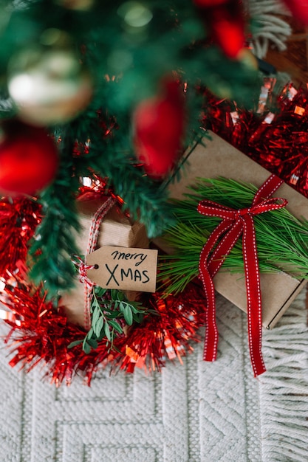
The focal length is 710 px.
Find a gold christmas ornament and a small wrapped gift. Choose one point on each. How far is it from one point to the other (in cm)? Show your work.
Gold christmas ornament: at (48, 85), depth ≈ 50.6 cm
Small wrapped gift: at (105, 236), depth ≈ 82.7 cm
Difference in the image plane ≈ 11.3 cm
Depth difference = 82.7 − 50.6 = 32.1 cm
Straight-line distance = √(difference in the image plane² + depth difference²) = √(11.3² + 32.1²) = 34.0 cm
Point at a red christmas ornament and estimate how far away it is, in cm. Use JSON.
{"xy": [159, 129], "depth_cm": 52.9}
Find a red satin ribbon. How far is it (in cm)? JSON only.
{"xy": [250, 262], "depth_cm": 85.1}
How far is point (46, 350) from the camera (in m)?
0.904
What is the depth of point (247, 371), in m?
0.938
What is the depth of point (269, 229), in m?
0.856
